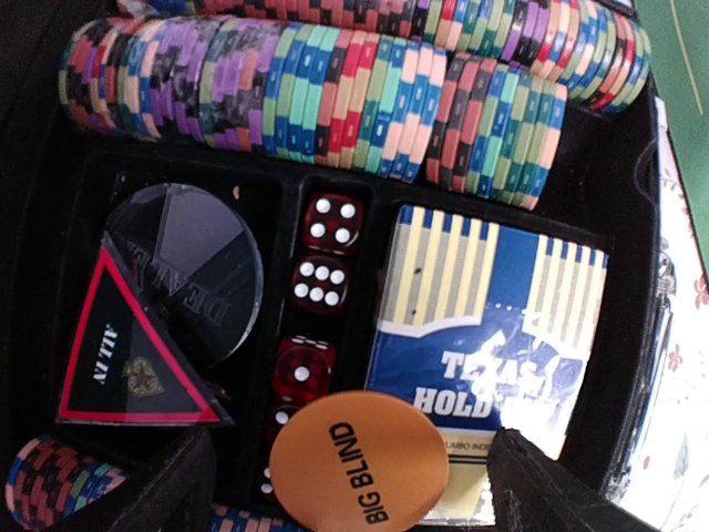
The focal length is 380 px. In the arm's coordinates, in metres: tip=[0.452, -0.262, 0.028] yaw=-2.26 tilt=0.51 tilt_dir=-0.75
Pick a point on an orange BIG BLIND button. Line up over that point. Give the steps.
Orange BIG BLIND button: at (360, 460)
Where the gripper would land: (352, 452)
Gap right in the picture ≈ 0.001 m
Gap up in the picture ≈ 0.000 m
Picture right, in the arm's axes = (cos(yaw), sin(yaw)) = (cos(-2.26), sin(-2.26)) = (-0.636, -0.772)
Picture up, in the arm's axes = (-sin(yaw), cos(yaw)) = (0.772, -0.636)
Move = gap right × picture right + gap up × picture up = 0.001 × (-0.636, -0.772) + 0.000 × (0.772, -0.636) = (-0.001, -0.001) m
New position = tip + move = (0.452, -0.262) + (-0.001, -0.001) = (0.451, -0.263) m
Length of the move = √((-0.001)² + (-0.001)²) = 0.001 m
Lined up before the move (within 0.02 m)? 0.001 < 0.02, so yes
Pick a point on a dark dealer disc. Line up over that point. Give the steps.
Dark dealer disc: at (188, 249)
Where the gripper would land: (352, 452)
Gap right in the picture ≈ -0.049 m
Gap up in the picture ≈ 0.057 m
Picture right, in the arm's axes = (cos(yaw), sin(yaw)) = (cos(-2.26), sin(-2.26)) = (-0.636, -0.772)
Picture up, in the arm's axes = (-sin(yaw), cos(yaw)) = (0.772, -0.636)
Move = gap right × picture right + gap up × picture up = -0.049 × (-0.636, -0.772) + 0.057 × (0.772, -0.636) = (0.075, 0.002) m
New position = tip + move = (0.452, -0.262) + (0.075, 0.002) = (0.527, -0.260) m
Length of the move = √(0.075² + 0.002²) = 0.075 m
Lined up before the move (within 0.02 m)? 0.075 ≥ 0.02, so no
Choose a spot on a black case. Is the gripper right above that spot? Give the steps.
Black case: at (64, 180)
Where the gripper would land: (352, 452)
Gap right in the picture ≈ -0.090 m
Gap up in the picture ≈ 0.078 m
Picture right, in the arm's axes = (cos(yaw), sin(yaw)) = (cos(-2.26), sin(-2.26)) = (-0.636, -0.772)
Picture up, in the arm's axes = (-sin(yaw), cos(yaw)) = (0.772, -0.636)
Move = gap right × picture right + gap up × picture up = -0.090 × (-0.636, -0.772) + 0.078 × (0.772, -0.636) = (0.117, 0.020) m
New position = tip + move = (0.452, -0.262) + (0.117, 0.020) = (0.569, -0.242) m
Length of the move = √(0.117² + 0.020²) = 0.119 m
Lined up (within 0.02 m)? 0.119 ≥ 0.02, so no
